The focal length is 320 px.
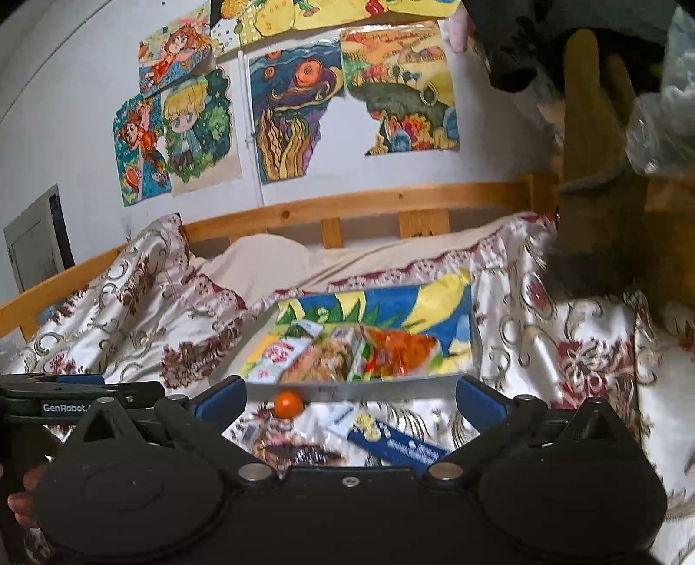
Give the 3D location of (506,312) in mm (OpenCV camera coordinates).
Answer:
(228, 18, 439)

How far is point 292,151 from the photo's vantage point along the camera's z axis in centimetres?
77.0

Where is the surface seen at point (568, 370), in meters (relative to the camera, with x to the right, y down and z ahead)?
(0.240, 0.077, 0.295)

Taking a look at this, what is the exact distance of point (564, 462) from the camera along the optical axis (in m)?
0.051

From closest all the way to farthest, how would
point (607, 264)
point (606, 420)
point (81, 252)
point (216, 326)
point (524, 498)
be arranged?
point (524, 498), point (606, 420), point (607, 264), point (216, 326), point (81, 252)

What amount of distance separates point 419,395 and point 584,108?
0.405 m

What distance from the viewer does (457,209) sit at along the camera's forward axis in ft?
2.316

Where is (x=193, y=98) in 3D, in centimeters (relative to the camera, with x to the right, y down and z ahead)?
(-46.3, -59.0, 73.2)

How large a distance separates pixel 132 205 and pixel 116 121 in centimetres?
33.0

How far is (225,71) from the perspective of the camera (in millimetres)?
693

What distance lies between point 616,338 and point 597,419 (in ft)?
1.001

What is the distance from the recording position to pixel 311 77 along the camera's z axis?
2.241 feet

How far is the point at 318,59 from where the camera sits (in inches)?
25.99

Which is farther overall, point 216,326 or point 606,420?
point 216,326

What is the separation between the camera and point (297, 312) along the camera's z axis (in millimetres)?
598

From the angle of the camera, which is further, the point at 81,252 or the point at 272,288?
the point at 81,252

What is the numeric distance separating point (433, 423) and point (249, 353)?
323mm

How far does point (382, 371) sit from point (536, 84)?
521 mm

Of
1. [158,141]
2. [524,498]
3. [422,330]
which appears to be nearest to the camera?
[524,498]

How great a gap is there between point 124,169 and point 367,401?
43.04 inches

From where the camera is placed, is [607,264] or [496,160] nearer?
[607,264]

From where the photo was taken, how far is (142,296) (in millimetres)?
605

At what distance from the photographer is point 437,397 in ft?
1.080
